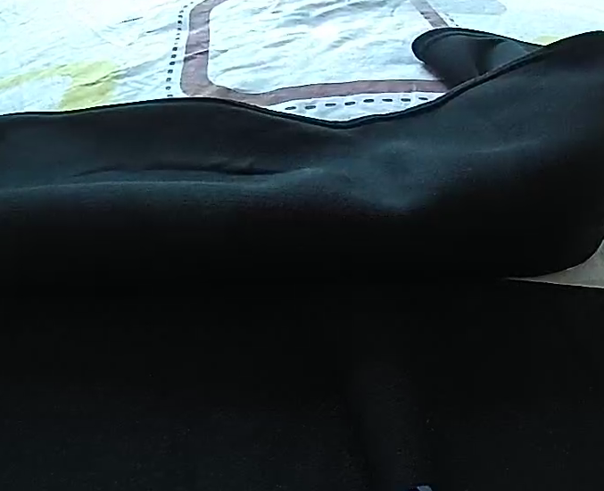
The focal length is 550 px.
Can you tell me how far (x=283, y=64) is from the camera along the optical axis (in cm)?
34.8

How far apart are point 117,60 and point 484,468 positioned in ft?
1.134

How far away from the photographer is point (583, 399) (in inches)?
6.72

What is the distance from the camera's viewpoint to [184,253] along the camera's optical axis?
0.623 feet

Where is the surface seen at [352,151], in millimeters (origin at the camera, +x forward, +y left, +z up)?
(262, -25, 45)

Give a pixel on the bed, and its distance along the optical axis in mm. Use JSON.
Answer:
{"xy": [255, 10], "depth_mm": 431}

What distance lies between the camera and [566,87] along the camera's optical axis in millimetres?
232

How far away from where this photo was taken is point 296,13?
424mm

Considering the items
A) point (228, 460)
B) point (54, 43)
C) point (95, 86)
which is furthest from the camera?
point (54, 43)

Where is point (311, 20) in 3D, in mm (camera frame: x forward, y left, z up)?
(411, -15, 178)

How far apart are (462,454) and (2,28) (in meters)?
0.540

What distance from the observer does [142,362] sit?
173 millimetres

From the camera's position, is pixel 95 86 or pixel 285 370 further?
pixel 95 86

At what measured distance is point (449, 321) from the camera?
0.190 metres

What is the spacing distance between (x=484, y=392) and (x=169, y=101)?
8.56 inches

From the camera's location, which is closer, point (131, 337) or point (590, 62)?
point (131, 337)

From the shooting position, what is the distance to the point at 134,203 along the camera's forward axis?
191 millimetres

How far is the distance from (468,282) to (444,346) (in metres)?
0.033
